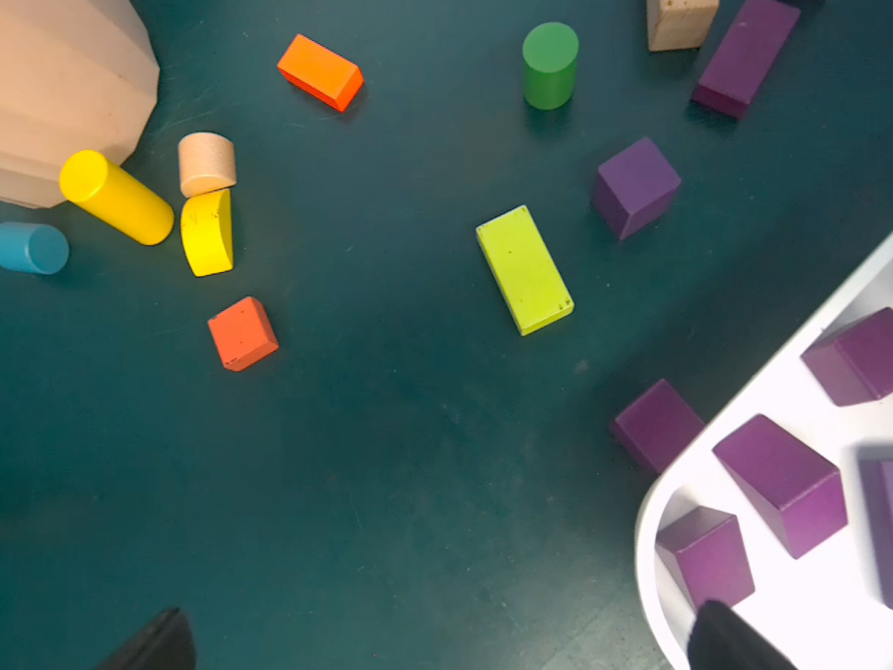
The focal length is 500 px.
- Determine the vertical component, in the gripper camera image, of the green cylinder near <549, 45>'s offset from the gripper's pointing line.
- up: 3.7 inches
- Compute the depth of the green cylinder near <549, 45> in camera coordinates.
- about 10.6 inches
- Distance between end-effector fingertips and the purple brick near <763, 24>?
- about 12.6 inches
- Would the gripper have to move left or right to meet the green cylinder near <549, 45>?
- right
- Give me the fingertip distance to the purple cube near <787, 479>.
- about 7.6 inches
